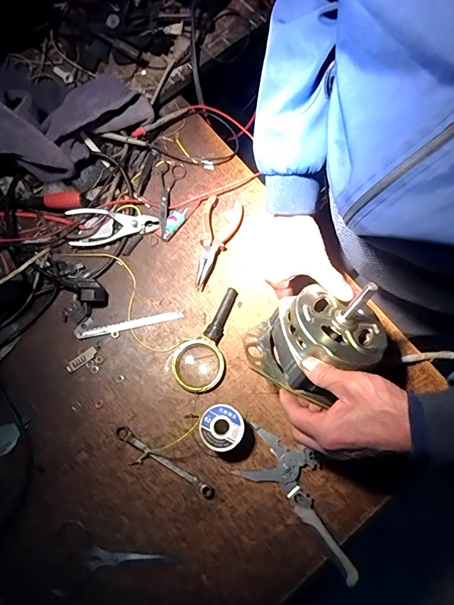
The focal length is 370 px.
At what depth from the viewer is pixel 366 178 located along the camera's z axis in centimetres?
29.2

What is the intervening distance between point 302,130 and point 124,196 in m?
0.295

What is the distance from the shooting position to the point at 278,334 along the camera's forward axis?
0.455 m

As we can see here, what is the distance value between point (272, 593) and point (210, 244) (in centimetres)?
44.1

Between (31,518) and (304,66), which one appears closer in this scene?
(304,66)

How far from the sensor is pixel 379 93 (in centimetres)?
28.6

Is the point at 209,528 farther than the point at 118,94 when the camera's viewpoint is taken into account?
No

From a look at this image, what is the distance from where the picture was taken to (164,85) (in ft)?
1.969

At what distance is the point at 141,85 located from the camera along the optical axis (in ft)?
1.974

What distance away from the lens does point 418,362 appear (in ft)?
1.665

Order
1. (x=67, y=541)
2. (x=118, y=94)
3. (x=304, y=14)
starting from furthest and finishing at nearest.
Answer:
(x=118, y=94), (x=67, y=541), (x=304, y=14)

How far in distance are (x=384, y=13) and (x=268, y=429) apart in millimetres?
432

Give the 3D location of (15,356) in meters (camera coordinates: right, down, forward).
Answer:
(-0.287, 0.073, 0.507)

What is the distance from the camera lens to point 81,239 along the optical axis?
0.549m

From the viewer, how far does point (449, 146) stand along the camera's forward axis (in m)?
0.250

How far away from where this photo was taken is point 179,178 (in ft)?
1.944

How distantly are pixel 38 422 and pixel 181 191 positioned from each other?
0.385 m

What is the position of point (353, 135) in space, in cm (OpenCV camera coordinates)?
(10.2, -13.5, 30.2)

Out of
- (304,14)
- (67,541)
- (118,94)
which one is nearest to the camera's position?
(304,14)

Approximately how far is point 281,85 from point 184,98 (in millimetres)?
312

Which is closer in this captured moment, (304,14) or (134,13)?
(304,14)

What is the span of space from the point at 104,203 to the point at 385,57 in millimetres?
414

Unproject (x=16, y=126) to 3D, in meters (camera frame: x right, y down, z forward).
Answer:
(-0.273, -0.229, 0.486)
